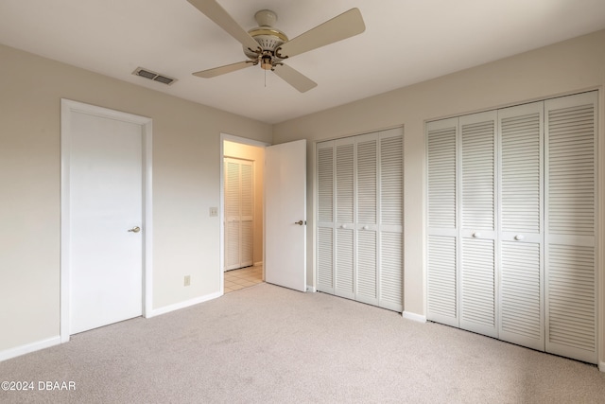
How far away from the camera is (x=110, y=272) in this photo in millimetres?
2732

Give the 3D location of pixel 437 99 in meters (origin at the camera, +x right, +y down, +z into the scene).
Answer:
(1.28, -0.97, 2.69)

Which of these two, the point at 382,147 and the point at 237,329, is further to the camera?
the point at 382,147

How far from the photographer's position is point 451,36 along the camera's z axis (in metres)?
2.02

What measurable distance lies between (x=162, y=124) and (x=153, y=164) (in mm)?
445

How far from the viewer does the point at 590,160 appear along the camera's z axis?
2029 millimetres

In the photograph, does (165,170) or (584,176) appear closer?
(584,176)

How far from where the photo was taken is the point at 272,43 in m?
1.76

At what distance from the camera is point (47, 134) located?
2316 millimetres

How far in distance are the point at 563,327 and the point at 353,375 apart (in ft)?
5.42

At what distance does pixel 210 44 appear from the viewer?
2.11 meters

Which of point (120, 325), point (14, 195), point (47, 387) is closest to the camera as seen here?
point (47, 387)

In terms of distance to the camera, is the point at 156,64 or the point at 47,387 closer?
the point at 47,387

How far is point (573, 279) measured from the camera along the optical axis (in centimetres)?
210

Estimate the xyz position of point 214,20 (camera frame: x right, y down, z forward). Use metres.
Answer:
(-0.43, -0.88, 1.38)

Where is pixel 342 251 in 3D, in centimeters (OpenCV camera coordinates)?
(50, 61, 349)

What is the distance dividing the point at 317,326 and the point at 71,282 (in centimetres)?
223

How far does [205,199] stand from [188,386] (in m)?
2.05

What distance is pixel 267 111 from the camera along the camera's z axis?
11.9 feet

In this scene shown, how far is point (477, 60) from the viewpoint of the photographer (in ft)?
7.73

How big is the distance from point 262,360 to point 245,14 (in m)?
2.37

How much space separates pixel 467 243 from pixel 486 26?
5.61ft

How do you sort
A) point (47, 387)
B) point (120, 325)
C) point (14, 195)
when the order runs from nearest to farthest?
point (47, 387) → point (14, 195) → point (120, 325)
